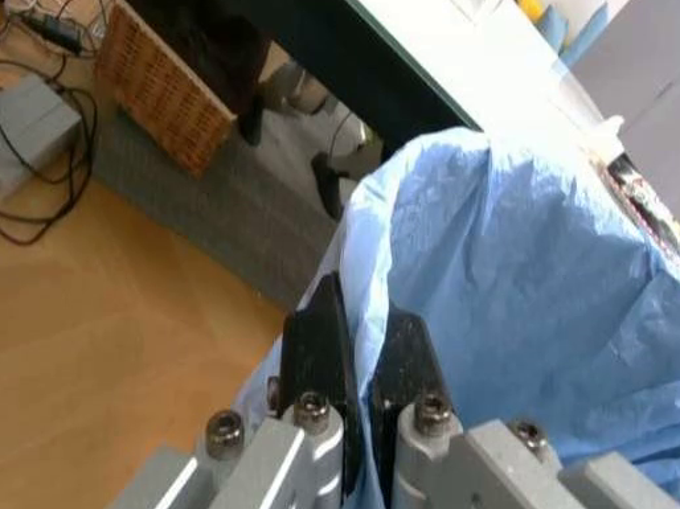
Please work out how wide the wicker basket is. [cm] About 17.2 cm
How far is the wicker basket from where the picture was taken (cm)? About 92.9 cm
